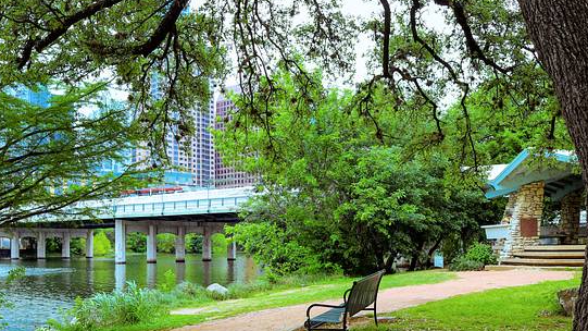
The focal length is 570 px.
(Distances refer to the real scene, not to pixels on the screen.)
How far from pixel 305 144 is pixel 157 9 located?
1344 centimetres

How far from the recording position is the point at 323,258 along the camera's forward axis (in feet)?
72.2

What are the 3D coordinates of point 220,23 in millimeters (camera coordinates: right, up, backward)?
(-1309, 2505, -10029)

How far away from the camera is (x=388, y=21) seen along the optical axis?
8.36 metres

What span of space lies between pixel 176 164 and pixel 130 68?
288 cm

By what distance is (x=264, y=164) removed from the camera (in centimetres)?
2002

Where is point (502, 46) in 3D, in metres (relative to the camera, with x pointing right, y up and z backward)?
(3.57, 2.04, -9.96)

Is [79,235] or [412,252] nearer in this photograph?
[412,252]

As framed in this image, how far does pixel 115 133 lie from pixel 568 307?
7.37 metres

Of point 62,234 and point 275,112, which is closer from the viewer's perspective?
point 275,112

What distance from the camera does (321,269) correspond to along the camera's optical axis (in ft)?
71.2

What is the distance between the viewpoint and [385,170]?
2040 cm

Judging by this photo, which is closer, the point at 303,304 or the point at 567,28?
the point at 567,28

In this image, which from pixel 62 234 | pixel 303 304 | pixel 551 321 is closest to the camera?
pixel 551 321

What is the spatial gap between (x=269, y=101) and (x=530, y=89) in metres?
5.00

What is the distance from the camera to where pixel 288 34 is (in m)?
10.8

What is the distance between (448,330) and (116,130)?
5829mm

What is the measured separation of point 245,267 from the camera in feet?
151

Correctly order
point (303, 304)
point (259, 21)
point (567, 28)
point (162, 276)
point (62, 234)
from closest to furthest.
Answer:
point (567, 28)
point (259, 21)
point (303, 304)
point (162, 276)
point (62, 234)

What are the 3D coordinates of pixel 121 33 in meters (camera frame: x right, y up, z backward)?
(-2.28, 1.74, -7.42)

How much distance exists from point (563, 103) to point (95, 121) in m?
7.06

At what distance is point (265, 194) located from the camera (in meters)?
22.7

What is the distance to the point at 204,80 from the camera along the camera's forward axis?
33.6ft
